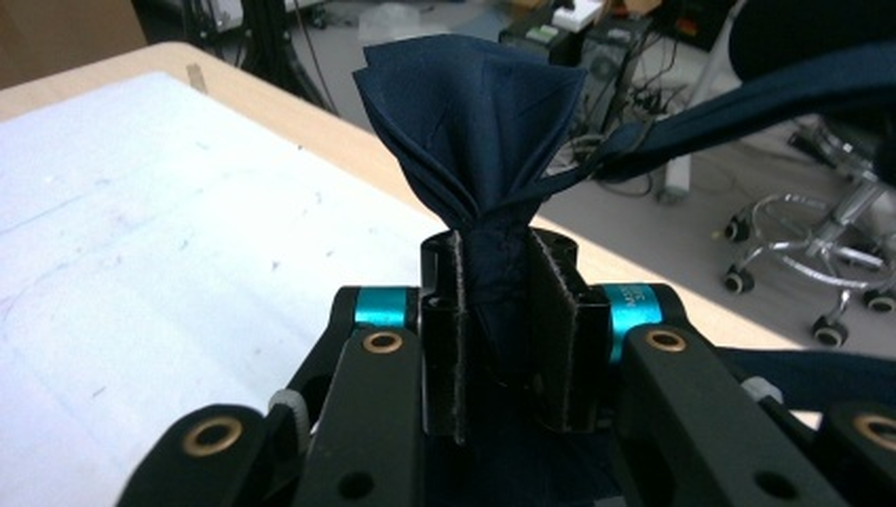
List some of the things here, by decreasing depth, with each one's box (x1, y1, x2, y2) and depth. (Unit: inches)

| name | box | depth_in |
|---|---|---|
| black computer tower | [571, 17, 651, 137] | 55.9 |
| black tripod | [241, 0, 334, 112] | 46.0 |

